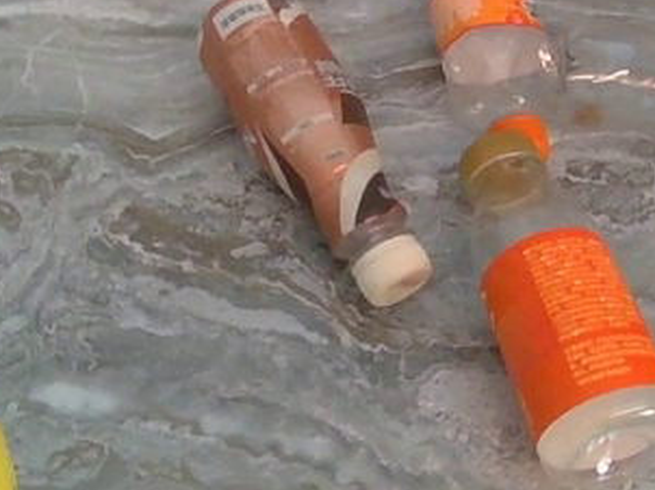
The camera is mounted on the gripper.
Putting the brown bottle at (298, 111) and the orange bottle at (601, 400) in a lunchbox without changing their sideways order in the image, on which side does the orange bottle at (601, 400) end up: left or right?
Right
To tow the orange bottle at (601, 400) toward the nearer side edge of the picture, do you pull it left?
No
